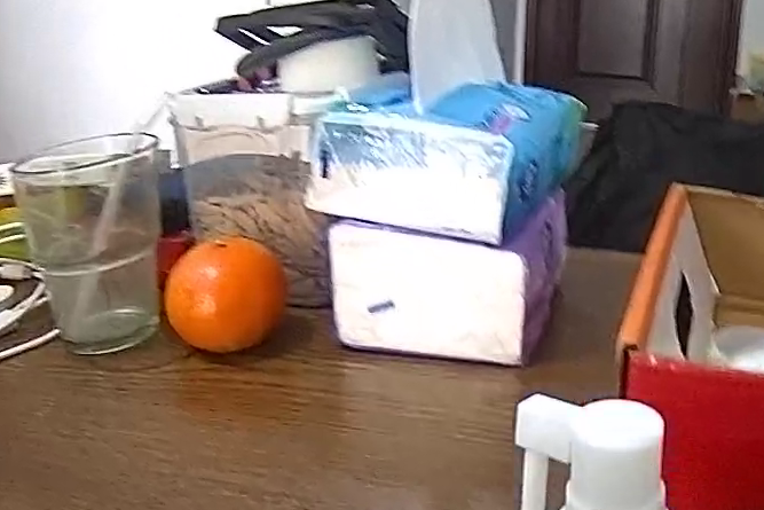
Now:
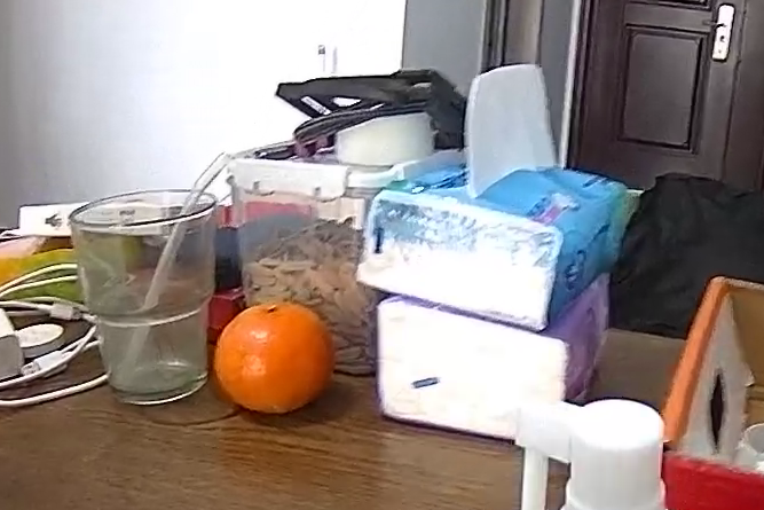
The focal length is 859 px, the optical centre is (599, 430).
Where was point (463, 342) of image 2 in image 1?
[417, 262]
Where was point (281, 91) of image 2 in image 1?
[220, 26]
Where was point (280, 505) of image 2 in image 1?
[236, 442]
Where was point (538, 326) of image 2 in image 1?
[494, 239]
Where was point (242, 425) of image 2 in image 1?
[196, 366]
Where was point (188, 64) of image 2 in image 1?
[134, 26]
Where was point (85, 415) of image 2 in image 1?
[37, 370]
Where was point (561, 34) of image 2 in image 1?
out of view
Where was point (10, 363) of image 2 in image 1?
out of view
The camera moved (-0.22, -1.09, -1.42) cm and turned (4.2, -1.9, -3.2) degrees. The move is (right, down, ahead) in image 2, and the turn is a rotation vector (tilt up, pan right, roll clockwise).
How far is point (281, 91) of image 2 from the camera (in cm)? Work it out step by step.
Match in image 1: (220, 26)
Lens distortion: too large to triangulate
Depth ≈ 44.7 cm
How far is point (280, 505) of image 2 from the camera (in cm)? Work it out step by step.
Match in image 1: (236, 442)
Lens distortion: too large to triangulate
Depth ≈ 35.6 cm
